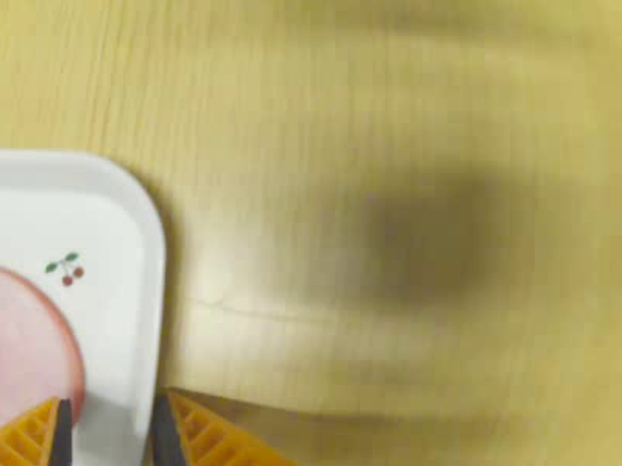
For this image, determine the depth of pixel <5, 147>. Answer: 14.7 centimeters.
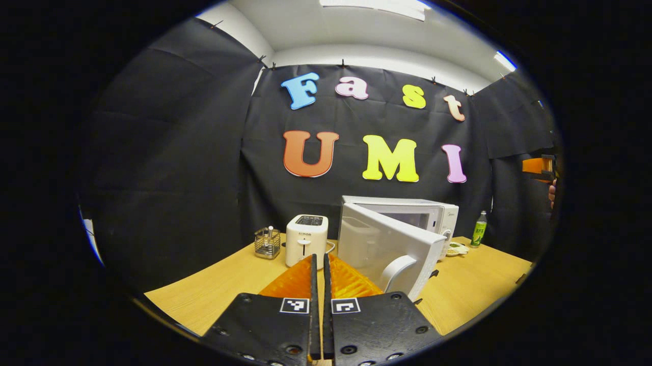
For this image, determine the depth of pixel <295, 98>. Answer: 89.3 centimeters.
